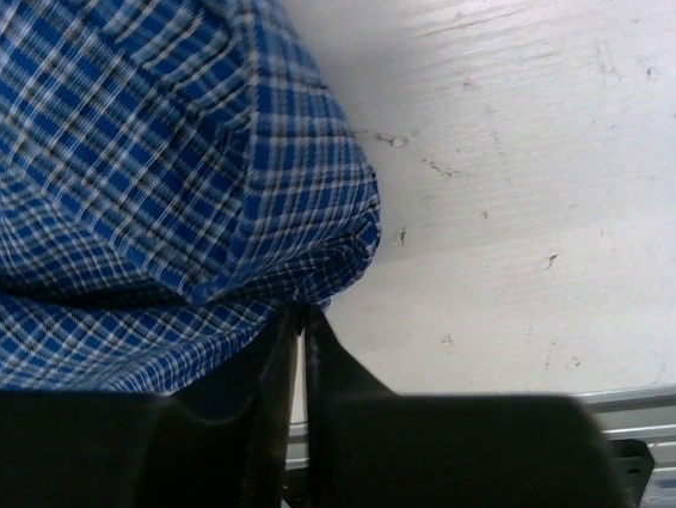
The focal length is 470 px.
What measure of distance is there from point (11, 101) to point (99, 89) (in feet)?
0.058

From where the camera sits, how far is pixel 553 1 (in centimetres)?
10.6

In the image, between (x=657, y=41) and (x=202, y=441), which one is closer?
(x=202, y=441)

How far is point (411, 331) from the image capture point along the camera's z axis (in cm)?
18.0

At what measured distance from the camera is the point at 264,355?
0.100m

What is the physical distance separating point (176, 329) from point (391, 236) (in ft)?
0.244

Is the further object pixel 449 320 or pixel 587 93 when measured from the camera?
pixel 449 320

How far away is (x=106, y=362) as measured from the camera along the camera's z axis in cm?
14.4

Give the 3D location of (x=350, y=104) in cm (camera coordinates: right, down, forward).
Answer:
(0.3, -3.8, 12.2)

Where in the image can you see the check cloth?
(118, 185)

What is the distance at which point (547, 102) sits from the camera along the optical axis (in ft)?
0.396

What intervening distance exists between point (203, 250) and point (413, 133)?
6.3 cm

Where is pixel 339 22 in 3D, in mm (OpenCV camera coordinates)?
(0, -53, 109)

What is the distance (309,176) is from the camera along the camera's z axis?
0.098 meters

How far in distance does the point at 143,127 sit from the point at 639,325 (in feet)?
0.591

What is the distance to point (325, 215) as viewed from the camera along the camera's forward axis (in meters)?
0.108

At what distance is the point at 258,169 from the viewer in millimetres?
88

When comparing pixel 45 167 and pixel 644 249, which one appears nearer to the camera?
pixel 45 167
